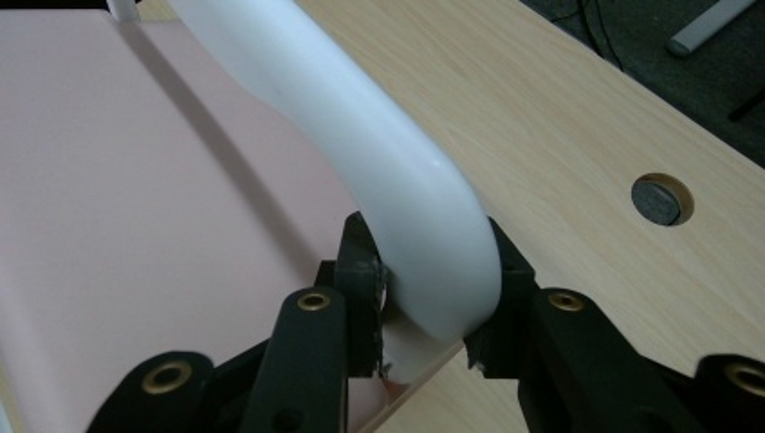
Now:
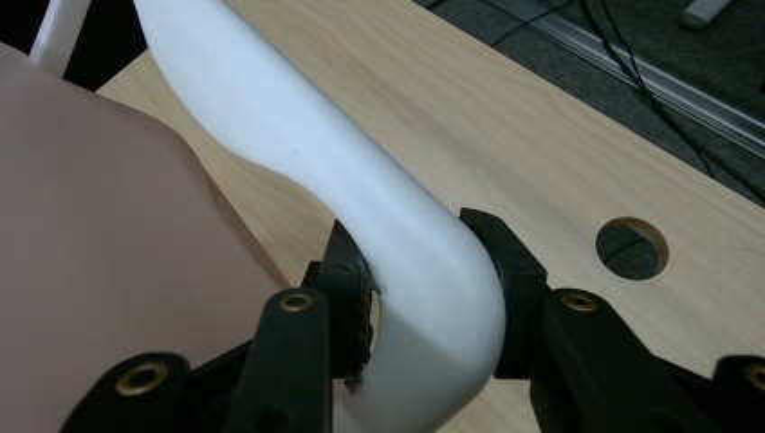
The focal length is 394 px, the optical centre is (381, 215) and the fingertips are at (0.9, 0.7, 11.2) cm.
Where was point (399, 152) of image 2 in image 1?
[453, 97]
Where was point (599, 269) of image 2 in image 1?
[633, 214]
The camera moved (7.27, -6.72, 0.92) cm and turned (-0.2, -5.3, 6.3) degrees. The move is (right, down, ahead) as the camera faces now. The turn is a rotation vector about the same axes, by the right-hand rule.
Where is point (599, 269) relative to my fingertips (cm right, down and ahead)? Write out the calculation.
In image 1: (633, 214)
Lens distortion: small
Corrected for the turn = (633, 214) rotated by (0.2, 5.3, -6.3) degrees = (686, 181)
Disparity in y = 181 - 269 = -88 px
Pixels from centre = 181 - 215 = -34 px
Depth = (focal length · move down - pixels from centre · move ahead) / disparity = (394 · (-6.72) - (-34) · 0.92) / (-88) = (-2647.68 - (-31.28)) / (-88) = -2616.4 / (-88) = 29.7 cm
Right of the camera = (x - centre x) · depth / focal length = (599 - 381) · 29.7 / 394 = 16.4 cm
Down from the camera = (y - centre y) · depth / focal length = (269 - 215) · 29.7 / 394 = 4.1 cm
Offset = (right, down, depth) - fingertips = (16.4, 4.1, 29.7) - (0.9, 0.7, 11.2) = (15.5, 3.4, 18.5) cm
Would the fingertips close on that exact spot? no
